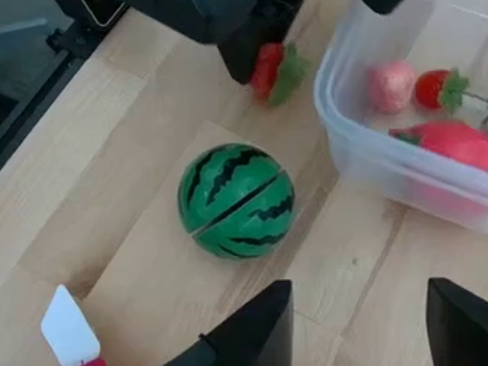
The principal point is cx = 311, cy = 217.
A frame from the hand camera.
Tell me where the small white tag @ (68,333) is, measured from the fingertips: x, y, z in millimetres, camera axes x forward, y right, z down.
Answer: 138, -140, 43
